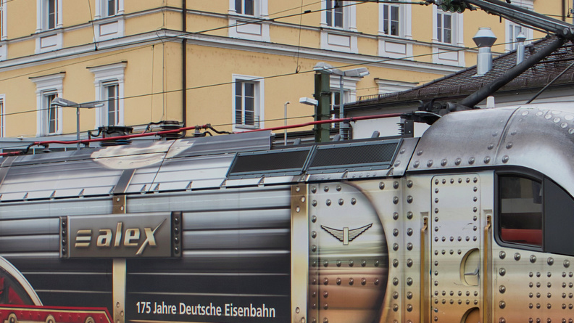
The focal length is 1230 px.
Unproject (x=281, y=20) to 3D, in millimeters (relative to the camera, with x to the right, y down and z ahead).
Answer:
(-168, -4916, 43629)

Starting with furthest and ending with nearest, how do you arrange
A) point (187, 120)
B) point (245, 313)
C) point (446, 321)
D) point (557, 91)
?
point (187, 120) > point (557, 91) > point (245, 313) > point (446, 321)

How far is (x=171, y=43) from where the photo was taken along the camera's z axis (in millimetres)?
40550

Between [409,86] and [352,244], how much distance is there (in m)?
35.8

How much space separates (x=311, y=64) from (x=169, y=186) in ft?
103

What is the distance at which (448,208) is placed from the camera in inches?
396

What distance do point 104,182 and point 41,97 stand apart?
1310 inches

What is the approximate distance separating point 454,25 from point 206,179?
1455 inches

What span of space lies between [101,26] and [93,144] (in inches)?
1132

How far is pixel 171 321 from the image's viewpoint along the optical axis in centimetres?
1258

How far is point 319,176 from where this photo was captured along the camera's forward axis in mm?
11218

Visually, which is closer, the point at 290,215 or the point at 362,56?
the point at 290,215

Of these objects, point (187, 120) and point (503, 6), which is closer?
point (503, 6)

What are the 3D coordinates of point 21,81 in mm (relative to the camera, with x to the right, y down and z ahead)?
(-9793, -2935, 47012)

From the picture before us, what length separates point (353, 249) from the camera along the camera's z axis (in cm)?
1077

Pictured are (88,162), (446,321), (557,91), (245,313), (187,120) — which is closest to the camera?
(446,321)

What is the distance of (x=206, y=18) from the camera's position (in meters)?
41.5

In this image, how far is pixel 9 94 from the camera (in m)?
47.8

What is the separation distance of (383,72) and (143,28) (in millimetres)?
9489

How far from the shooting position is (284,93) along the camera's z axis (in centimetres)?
4334

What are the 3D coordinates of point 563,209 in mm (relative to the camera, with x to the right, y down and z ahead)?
(2118, 364, 9323)

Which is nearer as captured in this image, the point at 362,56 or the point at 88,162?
the point at 88,162

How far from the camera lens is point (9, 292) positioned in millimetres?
14714
